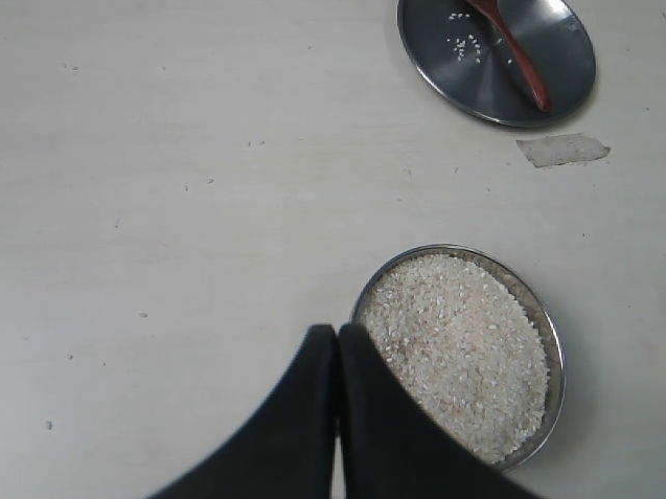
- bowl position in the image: [549, 332]
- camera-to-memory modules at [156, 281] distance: not in the image
